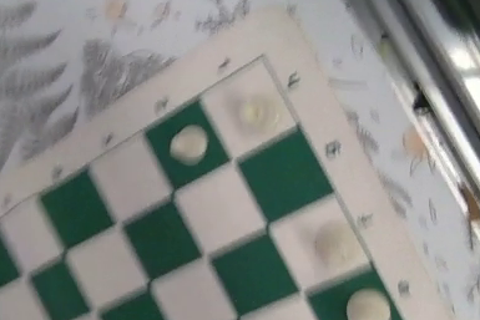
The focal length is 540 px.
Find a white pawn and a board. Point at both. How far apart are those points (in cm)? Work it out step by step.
White pawn: at (368, 311), depth ~ 25.3 cm
Board: at (148, 287), depth ~ 29.7 cm
Offset in the image plane ~ 10.6 cm
Depth offset = 29.7 - 25.3 = 4.4 cm
Straight-line distance = sqrt(offset in the image plane**2 + depth offset**2) = sqrt(10.6**2 + 4.4**2) = 11.5 cm
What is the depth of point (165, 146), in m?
0.282
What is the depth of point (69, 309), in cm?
31.8
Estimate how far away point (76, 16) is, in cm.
29.2
